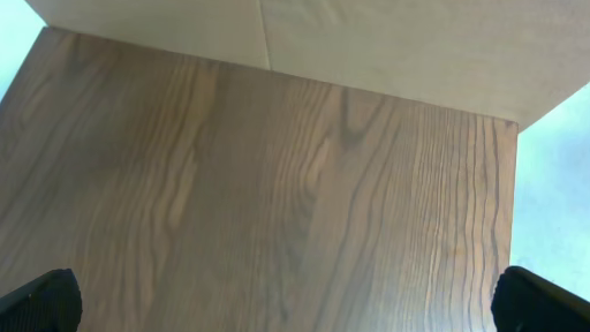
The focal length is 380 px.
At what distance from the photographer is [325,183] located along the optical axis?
54.2 centimetres

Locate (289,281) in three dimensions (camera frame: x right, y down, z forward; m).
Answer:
(-0.007, 0.154, 0.498)

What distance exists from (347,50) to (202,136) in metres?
0.248

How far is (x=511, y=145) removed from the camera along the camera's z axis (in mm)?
556

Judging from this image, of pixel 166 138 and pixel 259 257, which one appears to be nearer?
pixel 259 257

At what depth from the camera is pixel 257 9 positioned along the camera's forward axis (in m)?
0.475

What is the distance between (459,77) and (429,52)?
65 millimetres

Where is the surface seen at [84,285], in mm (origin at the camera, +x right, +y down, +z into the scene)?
(-286, 162, 500)

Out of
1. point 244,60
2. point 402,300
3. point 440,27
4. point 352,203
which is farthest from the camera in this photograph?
point 244,60

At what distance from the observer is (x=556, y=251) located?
56.4 centimetres

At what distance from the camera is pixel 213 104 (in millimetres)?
587

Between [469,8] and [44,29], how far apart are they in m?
0.673

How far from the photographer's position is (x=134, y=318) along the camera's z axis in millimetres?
485

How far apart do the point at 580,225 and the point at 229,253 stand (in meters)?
0.535

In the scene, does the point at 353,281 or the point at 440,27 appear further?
the point at 353,281

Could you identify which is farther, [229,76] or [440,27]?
[229,76]

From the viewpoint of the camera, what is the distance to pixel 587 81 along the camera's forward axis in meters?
0.442

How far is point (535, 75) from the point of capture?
459 mm

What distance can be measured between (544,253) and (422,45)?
370 mm

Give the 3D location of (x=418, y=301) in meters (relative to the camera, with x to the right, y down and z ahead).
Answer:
(0.161, 0.176, 0.488)

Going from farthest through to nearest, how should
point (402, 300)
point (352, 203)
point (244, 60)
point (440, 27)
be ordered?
point (244, 60) > point (352, 203) > point (402, 300) > point (440, 27)

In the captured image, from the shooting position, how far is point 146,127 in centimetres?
57.7

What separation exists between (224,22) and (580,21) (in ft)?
1.348
